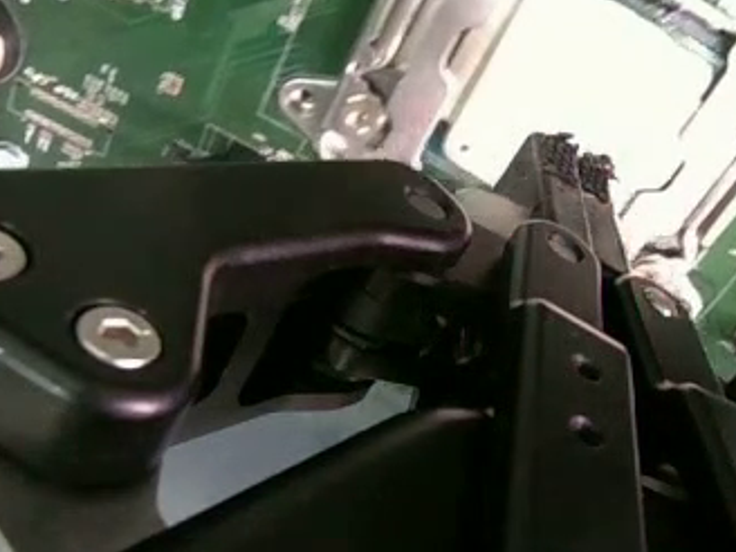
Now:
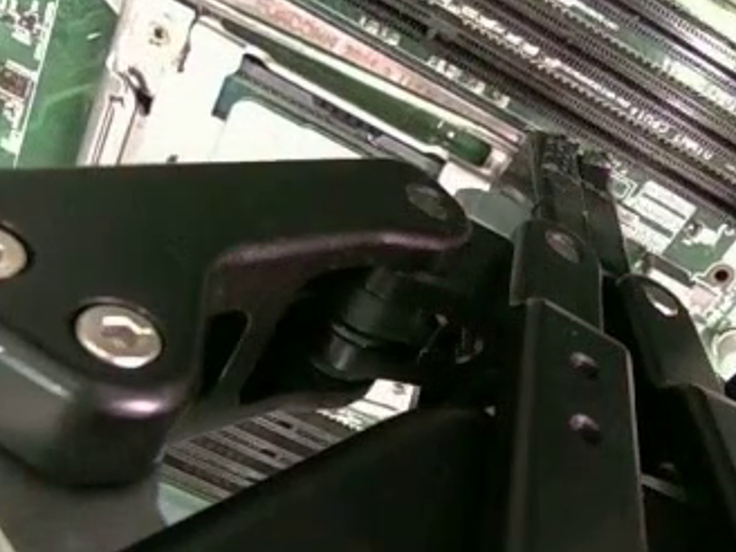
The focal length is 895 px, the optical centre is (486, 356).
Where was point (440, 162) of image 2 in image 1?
[731, 39]
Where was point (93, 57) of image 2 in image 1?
out of view
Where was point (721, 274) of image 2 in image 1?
out of view
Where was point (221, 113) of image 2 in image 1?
out of view
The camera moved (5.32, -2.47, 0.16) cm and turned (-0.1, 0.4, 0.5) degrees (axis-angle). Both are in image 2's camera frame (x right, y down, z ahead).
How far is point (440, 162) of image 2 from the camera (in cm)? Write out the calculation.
Same point in image 1: (731, 39)
Lens distortion: small
With the camera's turn undone = (731, 39) rotated by (0.1, -0.4, -0.5) degrees = (722, 36)
Shift in x = 722 - 440 = 282 px
Pixels from centre = 722 - 486 = 236 px
Depth = (focal length * move right - pixels from centre * move ahead) / shift = (895 * 5.32 - 236 * 0.16) / 282 = (4761.4 - 37.76) / 282 = 4723.64 / 282 = 16.8 cm
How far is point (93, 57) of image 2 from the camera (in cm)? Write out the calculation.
Same point in image 1: out of view, so can't triangulate
Estimated depth ~ 16.4 cm
